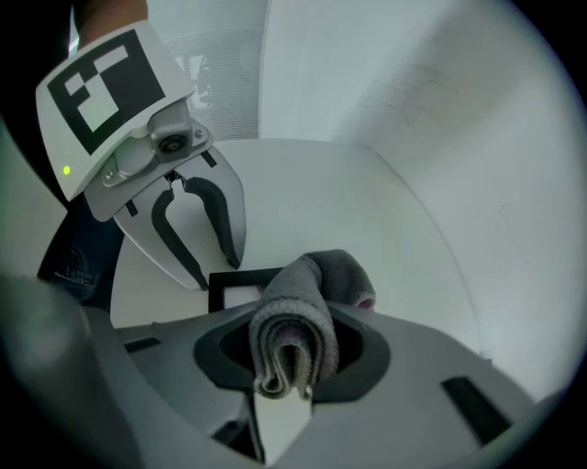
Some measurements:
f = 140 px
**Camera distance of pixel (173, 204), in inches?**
approx. 6.8 inches

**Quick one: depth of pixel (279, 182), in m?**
approx. 0.224 metres

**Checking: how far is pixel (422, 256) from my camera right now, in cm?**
approx. 18.8 centimetres

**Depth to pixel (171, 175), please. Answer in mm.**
approx. 85 millimetres

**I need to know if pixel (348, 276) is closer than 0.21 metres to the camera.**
yes

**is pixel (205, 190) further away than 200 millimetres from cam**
no

